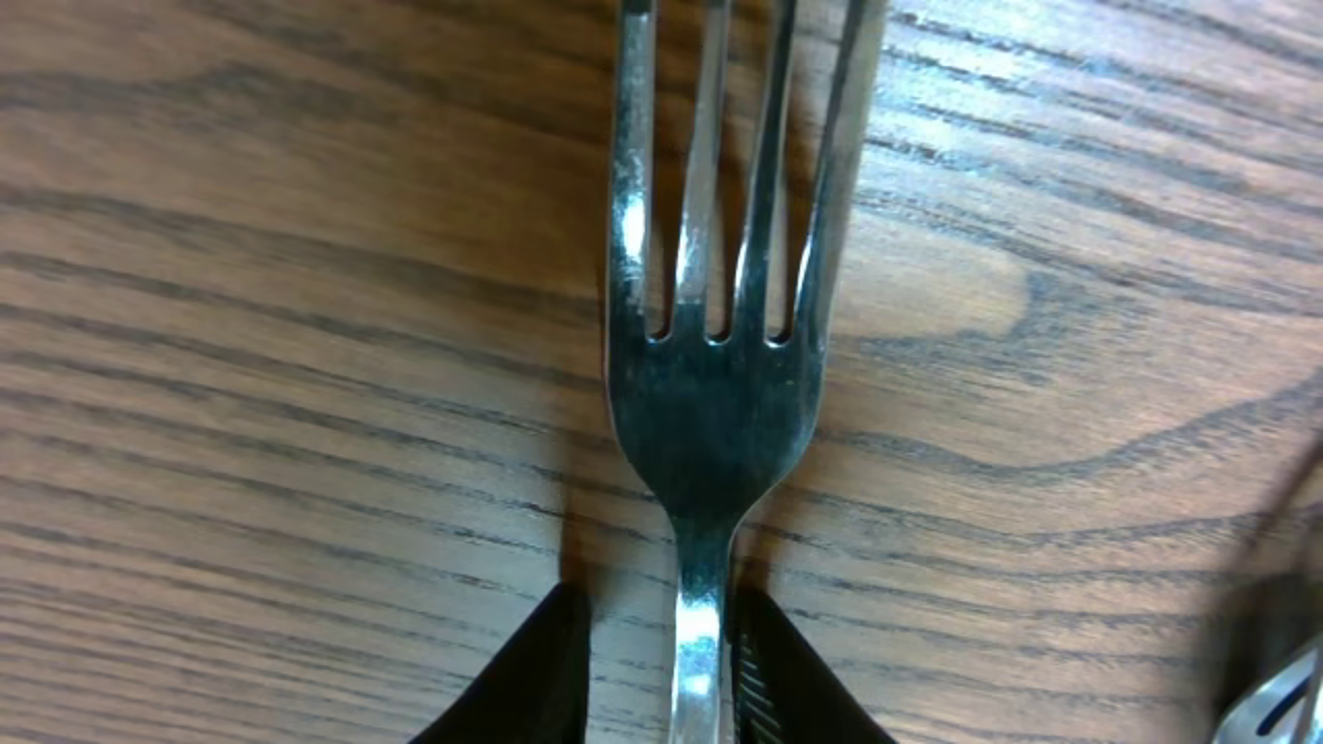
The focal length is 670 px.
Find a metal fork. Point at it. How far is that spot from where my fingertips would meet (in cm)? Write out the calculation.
Where the fingertips would meet: pixel (658, 612), depth ≈ 9.5 cm
Metal fork: pixel (714, 395), depth ≈ 7.6 cm
Forward = object depth − fingertip depth = 7.6 − 9.5 = -1.9 cm
Right of the fingertips ≈ 0.7 cm
Down from the fingertips ≈ -3.1 cm
Total distance = √(forward² + right² + down²) = √((-1.9)² + 0.7² + (-3.1)²) = 3.7 cm
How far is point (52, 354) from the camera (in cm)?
8.1
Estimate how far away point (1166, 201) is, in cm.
6.7
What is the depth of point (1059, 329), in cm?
7.3
